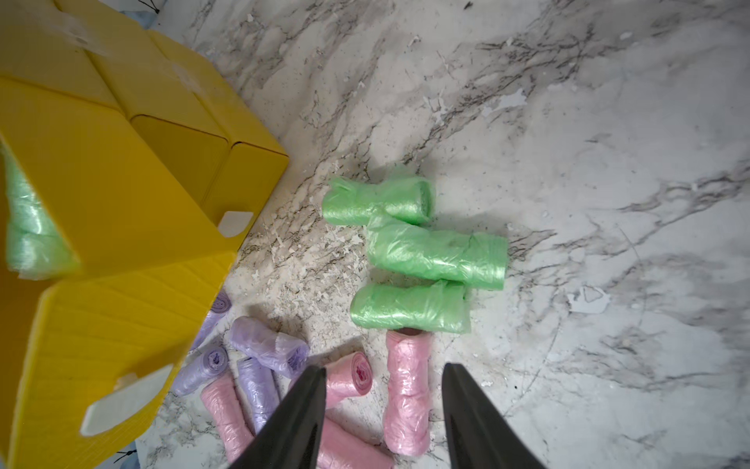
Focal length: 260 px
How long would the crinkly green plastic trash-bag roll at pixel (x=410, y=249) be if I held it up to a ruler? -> 11.1 cm
